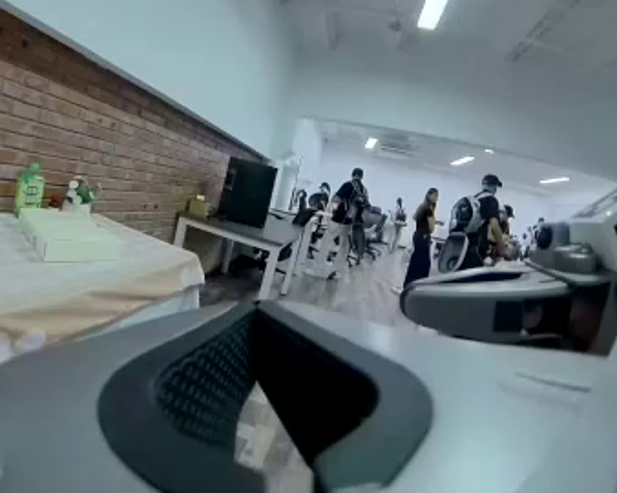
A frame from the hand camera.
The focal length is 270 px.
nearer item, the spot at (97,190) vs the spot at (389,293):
The spot at (97,190).
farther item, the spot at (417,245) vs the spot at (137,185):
The spot at (417,245).
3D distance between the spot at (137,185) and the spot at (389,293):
3.79 meters.
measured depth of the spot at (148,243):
0.98 meters.
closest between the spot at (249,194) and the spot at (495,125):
The spot at (249,194).
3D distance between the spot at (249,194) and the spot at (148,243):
1.14 meters.
